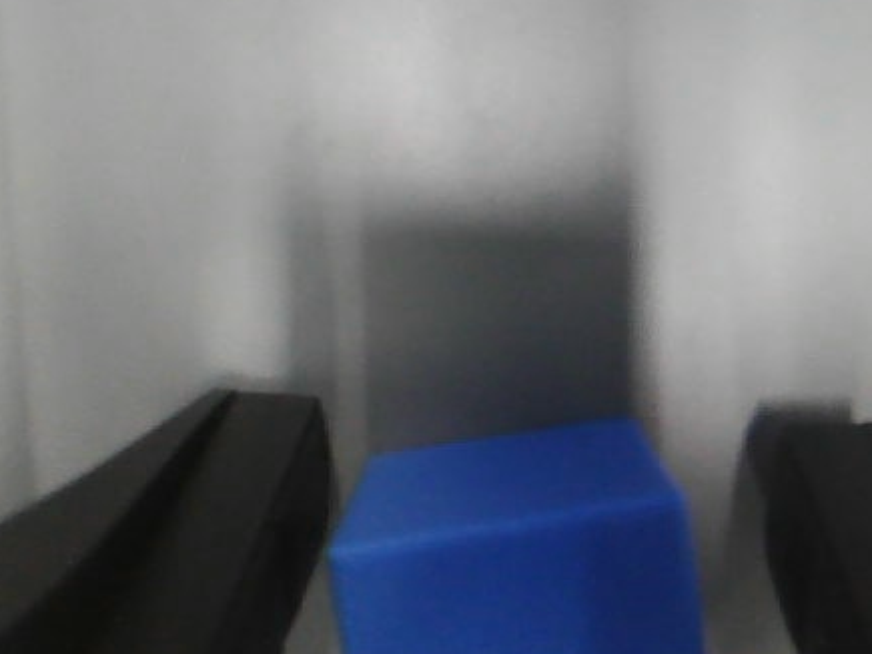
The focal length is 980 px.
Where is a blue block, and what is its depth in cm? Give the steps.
Location: (516, 580)
Opposite edges: (341, 630), (696, 592)
Size in pixels = √((696 - 341)² + (630 - 592)²) = 357 px
Actual size ≈ 3.4 cm
Depth = focal length · actual size / size in pixels = 980 · 3.4 / 357 = 9.3 cm
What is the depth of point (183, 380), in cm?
12.5
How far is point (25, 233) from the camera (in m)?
0.121
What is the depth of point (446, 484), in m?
0.109
